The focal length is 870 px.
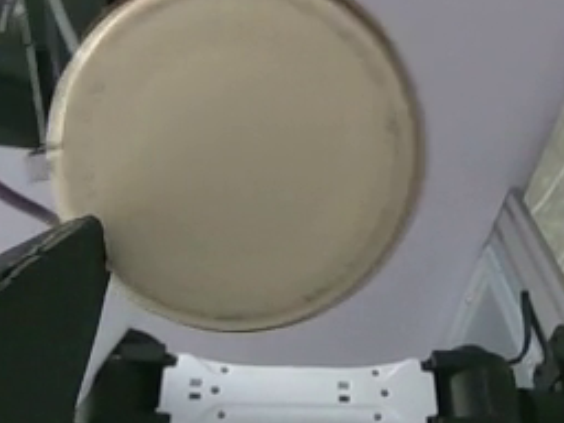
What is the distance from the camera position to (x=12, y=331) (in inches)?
4.69

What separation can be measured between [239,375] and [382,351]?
1.329 feet

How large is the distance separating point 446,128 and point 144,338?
381 mm

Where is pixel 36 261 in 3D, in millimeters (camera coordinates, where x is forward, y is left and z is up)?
(126, 34, -7)

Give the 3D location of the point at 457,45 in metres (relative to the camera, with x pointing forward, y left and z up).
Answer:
(0.804, -0.166, 0.158)

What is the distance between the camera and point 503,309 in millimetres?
871

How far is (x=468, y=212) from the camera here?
911mm

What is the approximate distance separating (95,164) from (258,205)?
0.093 feet

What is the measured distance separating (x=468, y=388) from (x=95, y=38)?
0.541 metres

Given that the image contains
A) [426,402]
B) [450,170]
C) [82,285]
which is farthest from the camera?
[450,170]

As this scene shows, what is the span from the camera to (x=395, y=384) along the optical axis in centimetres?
63.7

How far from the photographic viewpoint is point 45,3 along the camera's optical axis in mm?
290

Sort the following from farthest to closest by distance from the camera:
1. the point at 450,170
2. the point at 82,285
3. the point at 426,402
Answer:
the point at 450,170
the point at 426,402
the point at 82,285

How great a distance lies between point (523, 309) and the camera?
816 millimetres

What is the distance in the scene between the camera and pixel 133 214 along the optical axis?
15.2 centimetres

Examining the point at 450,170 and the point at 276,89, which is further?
the point at 450,170

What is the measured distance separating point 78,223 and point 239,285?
0.095 feet

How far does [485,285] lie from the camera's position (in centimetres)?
93.1

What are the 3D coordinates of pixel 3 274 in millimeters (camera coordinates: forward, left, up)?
(119, 36, -8)

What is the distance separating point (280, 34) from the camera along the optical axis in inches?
5.79

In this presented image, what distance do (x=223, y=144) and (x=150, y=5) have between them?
0.086ft

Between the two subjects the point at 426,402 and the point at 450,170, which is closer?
the point at 426,402
